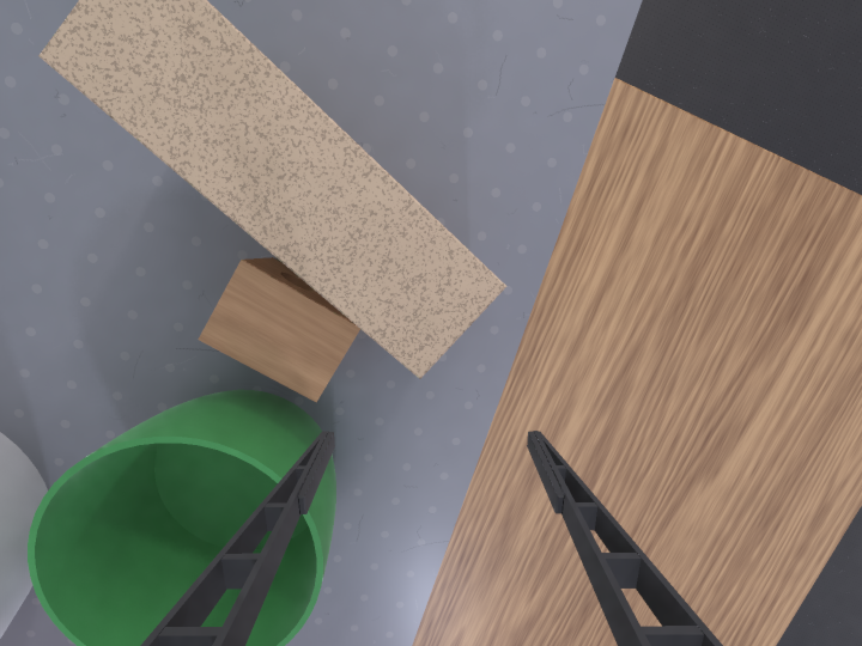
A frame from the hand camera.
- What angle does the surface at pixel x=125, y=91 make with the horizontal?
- 0 degrees
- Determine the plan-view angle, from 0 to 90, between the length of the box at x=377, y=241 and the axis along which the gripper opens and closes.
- 43 degrees
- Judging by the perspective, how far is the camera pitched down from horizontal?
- 79 degrees
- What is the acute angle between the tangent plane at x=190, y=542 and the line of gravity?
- 14 degrees
